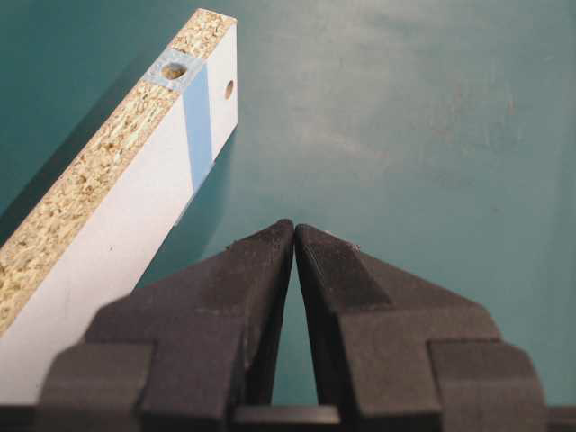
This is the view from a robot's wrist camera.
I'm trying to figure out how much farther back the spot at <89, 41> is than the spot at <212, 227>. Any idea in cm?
It's 5.5 centimeters deeper.
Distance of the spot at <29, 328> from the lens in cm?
Close to 14.4 centimeters.
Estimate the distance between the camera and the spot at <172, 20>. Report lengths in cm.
Roughly 28.3 centimeters.
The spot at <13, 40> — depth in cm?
26.9 centimeters, roughly.
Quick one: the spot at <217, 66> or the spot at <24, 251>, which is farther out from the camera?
The spot at <217, 66> is more distant.
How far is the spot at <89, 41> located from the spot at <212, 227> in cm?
Just about 12.1 centimeters.
